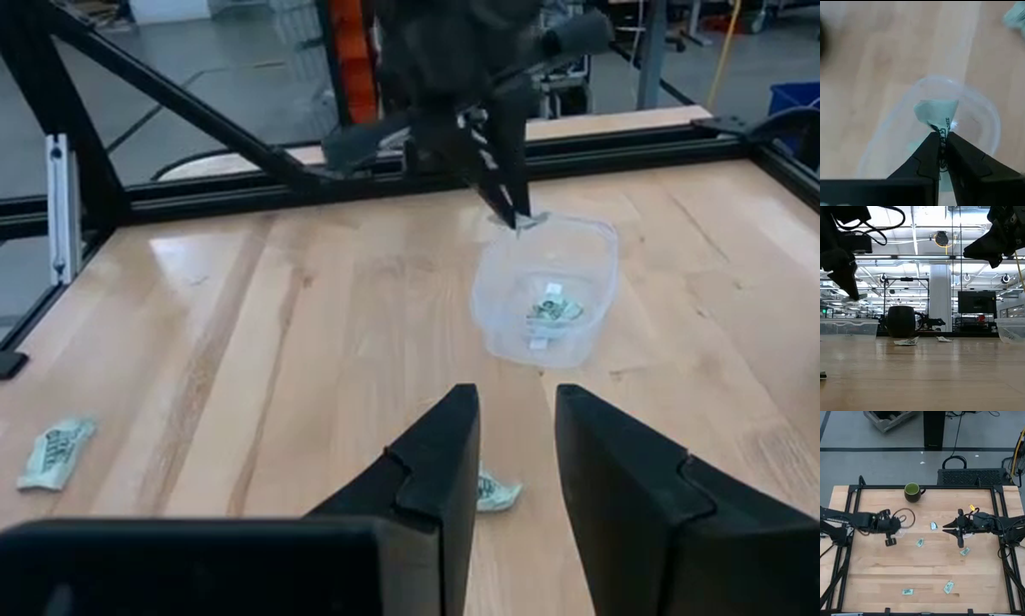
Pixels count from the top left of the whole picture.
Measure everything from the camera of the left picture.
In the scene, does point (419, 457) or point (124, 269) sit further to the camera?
point (124, 269)

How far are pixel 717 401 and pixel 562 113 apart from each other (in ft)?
6.641

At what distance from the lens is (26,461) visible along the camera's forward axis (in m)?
0.377

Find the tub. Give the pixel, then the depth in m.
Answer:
(548, 291), 0.441 m

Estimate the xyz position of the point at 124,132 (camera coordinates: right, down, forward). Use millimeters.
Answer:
(-1658, -1021, 3368)

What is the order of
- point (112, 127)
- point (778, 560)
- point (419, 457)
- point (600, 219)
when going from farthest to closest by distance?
point (112, 127) → point (600, 219) → point (419, 457) → point (778, 560)

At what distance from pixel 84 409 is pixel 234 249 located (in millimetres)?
214

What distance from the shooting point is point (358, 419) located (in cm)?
36.4

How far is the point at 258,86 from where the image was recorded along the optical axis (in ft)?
12.197

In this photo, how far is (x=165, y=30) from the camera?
4974mm

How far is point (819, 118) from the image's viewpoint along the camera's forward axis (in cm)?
56.2

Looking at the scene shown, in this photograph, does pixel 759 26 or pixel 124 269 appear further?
pixel 759 26

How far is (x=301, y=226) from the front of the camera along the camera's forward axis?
592mm

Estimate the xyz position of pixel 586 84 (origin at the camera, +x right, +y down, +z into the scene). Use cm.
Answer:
(68.1, -85.8, 206.5)

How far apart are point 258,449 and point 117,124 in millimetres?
3787

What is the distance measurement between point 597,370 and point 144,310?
1.264ft

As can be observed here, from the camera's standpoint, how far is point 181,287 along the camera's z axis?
1.715 ft

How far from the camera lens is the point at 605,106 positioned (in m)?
2.689
